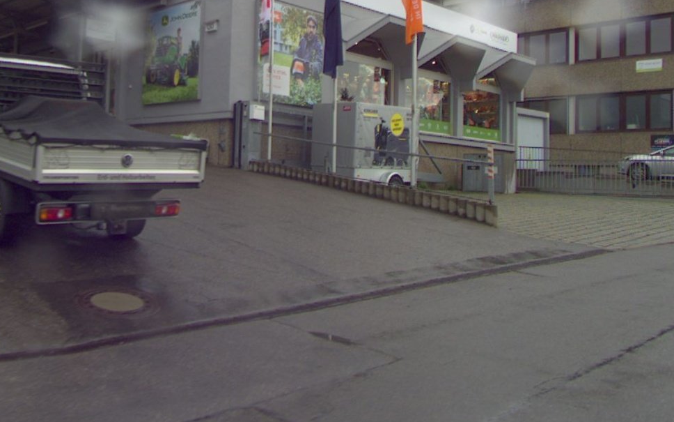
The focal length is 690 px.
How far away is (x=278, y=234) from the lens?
9.22 m

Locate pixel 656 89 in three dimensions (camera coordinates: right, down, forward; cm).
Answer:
(1370, -522, 3330)

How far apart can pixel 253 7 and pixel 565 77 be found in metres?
22.3

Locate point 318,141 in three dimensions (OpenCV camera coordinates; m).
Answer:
(-0.49, -1.71, 17.84)

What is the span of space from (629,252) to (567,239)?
3.96 ft

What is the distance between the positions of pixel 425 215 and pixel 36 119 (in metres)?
7.18

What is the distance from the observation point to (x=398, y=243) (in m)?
9.74

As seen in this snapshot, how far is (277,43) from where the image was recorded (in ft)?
58.0

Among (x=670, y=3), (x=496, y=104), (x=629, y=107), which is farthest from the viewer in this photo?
(x=629, y=107)

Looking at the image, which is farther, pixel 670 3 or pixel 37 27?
pixel 670 3

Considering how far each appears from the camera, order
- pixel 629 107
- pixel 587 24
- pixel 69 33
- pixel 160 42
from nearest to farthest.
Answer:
pixel 160 42
pixel 69 33
pixel 587 24
pixel 629 107

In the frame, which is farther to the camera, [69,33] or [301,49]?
[69,33]

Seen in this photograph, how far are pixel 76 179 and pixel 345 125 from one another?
37.5 ft

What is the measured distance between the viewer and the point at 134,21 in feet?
63.4

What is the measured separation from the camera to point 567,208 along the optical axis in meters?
17.3

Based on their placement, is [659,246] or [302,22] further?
[302,22]

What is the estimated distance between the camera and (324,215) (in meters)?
11.1

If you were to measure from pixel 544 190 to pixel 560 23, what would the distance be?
49.3ft

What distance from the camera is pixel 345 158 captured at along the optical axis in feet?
56.8

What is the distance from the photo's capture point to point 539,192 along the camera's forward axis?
22925 mm

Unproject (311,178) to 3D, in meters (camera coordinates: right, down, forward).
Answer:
(-0.58, -0.66, 15.21)

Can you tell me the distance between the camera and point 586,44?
36.2 m

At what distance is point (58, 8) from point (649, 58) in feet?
84.1
